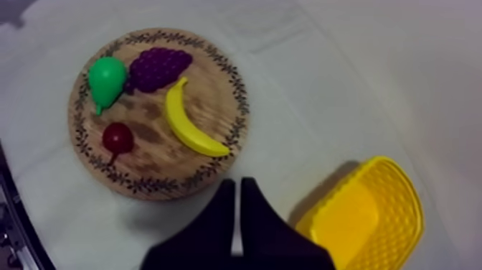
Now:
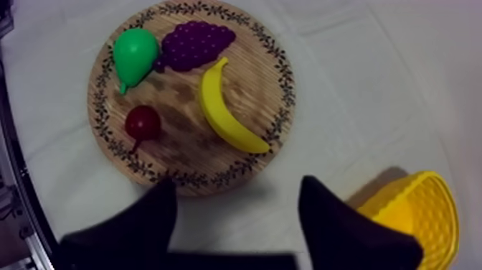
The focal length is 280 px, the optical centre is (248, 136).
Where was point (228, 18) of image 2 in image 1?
[185, 43]
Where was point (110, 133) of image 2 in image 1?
[89, 149]
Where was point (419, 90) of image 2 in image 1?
[368, 89]
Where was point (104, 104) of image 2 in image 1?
[83, 124]
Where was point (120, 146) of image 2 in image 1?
[100, 159]
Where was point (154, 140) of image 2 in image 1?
[128, 153]
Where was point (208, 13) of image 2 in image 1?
[167, 40]
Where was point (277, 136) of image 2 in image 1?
[236, 141]
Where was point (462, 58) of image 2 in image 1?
[402, 53]
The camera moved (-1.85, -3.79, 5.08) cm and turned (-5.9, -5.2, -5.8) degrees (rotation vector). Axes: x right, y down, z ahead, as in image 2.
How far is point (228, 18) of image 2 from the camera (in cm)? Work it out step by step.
Match in image 1: (185, 43)
Lens distortion: too large to triangulate
Estimated depth ~ 41.0 cm
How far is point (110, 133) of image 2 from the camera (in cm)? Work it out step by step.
Match in image 1: (89, 149)
Lens distortion: too large to triangulate
Estimated depth ~ 34.7 cm
